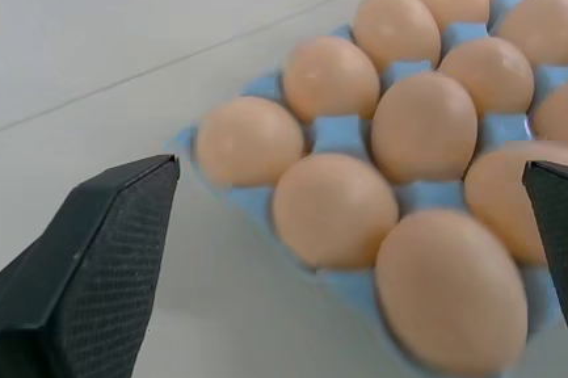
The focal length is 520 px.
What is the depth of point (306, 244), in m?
0.15
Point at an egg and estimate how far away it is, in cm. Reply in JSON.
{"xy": [451, 294], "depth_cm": 13.1}
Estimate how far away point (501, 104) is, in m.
0.20
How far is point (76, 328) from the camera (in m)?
0.06
